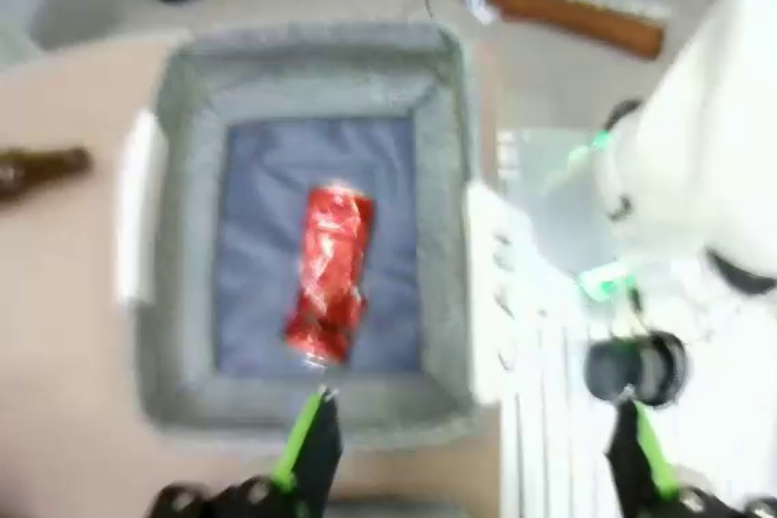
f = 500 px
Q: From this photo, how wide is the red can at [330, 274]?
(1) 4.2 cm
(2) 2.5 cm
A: 1
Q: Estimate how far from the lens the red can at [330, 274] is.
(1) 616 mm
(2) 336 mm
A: 2
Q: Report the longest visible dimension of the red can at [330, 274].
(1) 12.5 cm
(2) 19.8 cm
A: 1
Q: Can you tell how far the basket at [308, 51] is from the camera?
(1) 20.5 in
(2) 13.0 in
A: 2
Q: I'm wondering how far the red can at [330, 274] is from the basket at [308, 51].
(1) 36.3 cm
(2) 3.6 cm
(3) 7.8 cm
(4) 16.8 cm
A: 4
